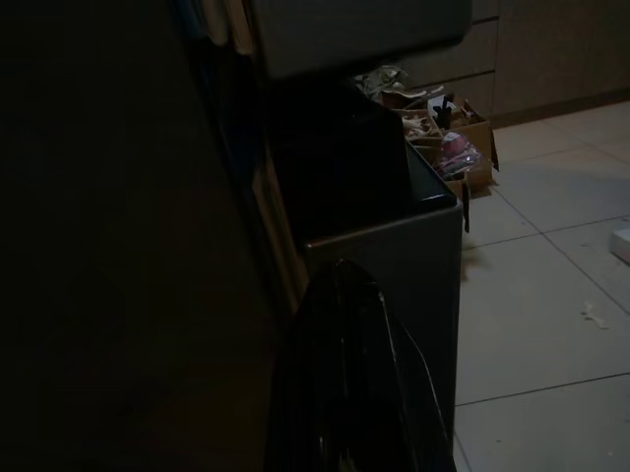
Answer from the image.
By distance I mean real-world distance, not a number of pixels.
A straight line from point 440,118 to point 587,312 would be 730 millimeters long.
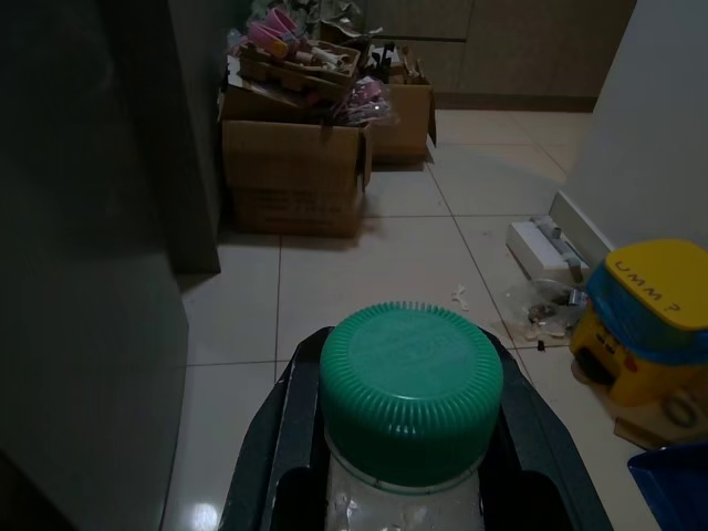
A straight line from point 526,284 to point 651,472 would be 487 millimeters long.
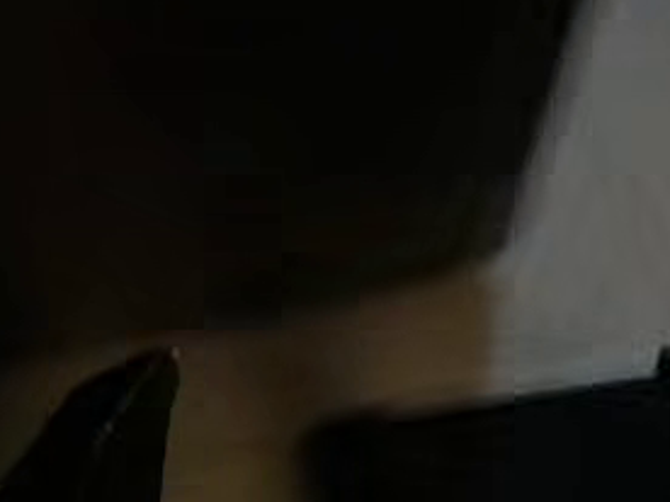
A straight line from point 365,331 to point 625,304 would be 242 millimeters long.
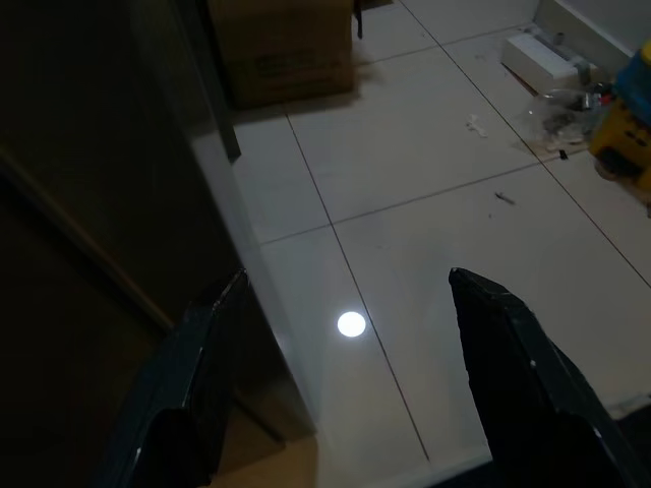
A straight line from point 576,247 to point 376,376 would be 505 millimeters long.
